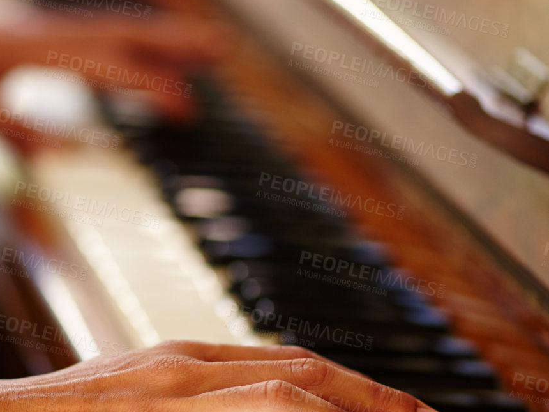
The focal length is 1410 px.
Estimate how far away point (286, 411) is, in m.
0.544
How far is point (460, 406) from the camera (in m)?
0.645
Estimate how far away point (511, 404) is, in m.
0.656
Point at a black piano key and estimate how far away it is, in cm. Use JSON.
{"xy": [422, 371], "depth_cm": 67.1}
